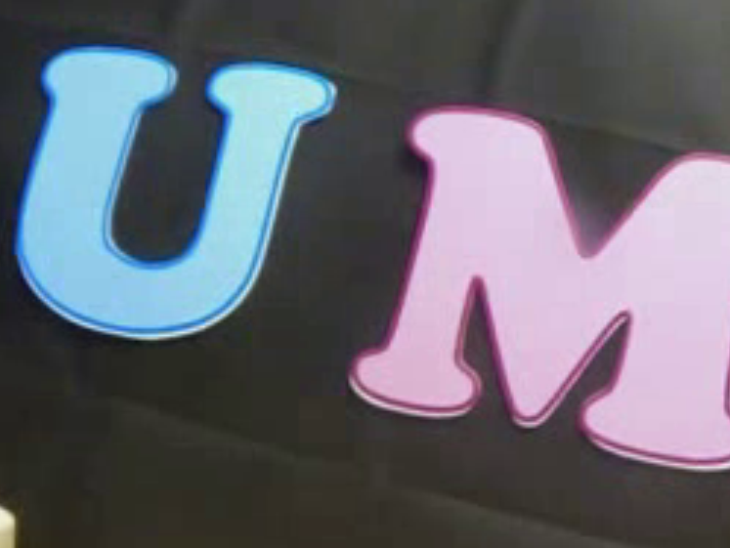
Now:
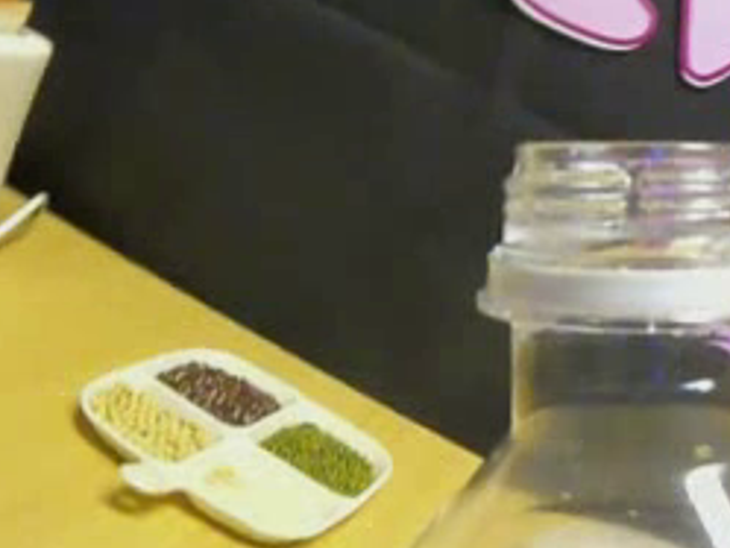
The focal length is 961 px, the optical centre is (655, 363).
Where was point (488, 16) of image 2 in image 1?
[344, 412]
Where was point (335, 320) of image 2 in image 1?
out of view
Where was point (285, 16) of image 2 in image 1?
[195, 437]
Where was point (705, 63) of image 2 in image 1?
[529, 405]
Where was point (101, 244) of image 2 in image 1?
out of view
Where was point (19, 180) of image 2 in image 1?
out of view
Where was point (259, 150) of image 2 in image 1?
out of view
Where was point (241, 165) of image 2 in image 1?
out of view
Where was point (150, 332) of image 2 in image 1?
out of view
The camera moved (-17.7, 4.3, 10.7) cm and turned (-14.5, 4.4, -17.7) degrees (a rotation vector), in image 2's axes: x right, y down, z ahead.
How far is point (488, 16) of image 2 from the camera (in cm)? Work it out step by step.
Same point in image 1: (344, 412)
Lens distortion: too large to triangulate
Depth by eye ≈ 66.7 cm
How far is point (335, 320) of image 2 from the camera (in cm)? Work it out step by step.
Same point in image 1: out of view, so can't triangulate
Depth by eye ≈ 71.9 cm
